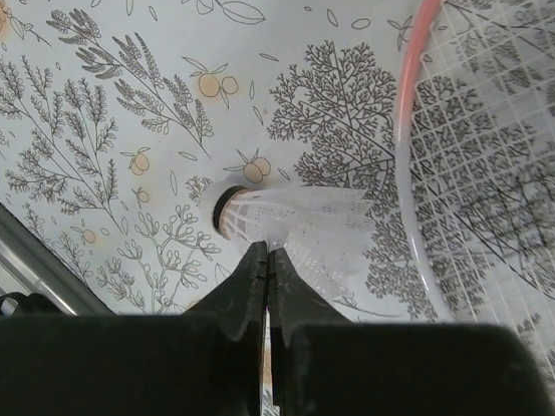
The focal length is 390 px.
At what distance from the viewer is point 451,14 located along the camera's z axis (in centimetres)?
14.9

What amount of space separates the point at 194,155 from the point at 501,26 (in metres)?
0.146

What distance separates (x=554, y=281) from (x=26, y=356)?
0.201 meters

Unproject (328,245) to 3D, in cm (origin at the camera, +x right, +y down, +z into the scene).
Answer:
(2.5, 1.8, 19.6)

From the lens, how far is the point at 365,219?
18.8 cm

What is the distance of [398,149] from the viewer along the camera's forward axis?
6.71 inches

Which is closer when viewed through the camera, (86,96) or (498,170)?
(498,170)

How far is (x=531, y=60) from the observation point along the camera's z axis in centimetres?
14.7

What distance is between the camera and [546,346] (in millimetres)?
183

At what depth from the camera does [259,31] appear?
17.2 cm

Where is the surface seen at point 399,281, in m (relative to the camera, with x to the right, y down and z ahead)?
(0.060, 0.036, 0.194)

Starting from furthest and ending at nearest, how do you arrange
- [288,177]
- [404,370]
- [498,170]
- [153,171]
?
[153,171] > [288,177] > [498,170] > [404,370]

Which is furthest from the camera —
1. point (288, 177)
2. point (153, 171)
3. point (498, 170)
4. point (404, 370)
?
point (153, 171)

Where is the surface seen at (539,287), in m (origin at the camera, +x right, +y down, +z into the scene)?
(0.117, 0.035, 0.175)

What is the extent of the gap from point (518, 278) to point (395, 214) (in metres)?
0.061

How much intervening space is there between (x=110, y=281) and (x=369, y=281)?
0.165 m

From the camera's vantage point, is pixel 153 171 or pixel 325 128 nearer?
pixel 325 128

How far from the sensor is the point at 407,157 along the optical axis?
0.558ft

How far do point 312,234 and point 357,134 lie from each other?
0.053 m

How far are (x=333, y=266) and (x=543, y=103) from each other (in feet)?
0.373

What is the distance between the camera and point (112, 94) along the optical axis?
8.09 inches

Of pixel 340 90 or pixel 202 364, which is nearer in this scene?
pixel 202 364

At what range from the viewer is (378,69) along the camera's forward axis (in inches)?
6.44
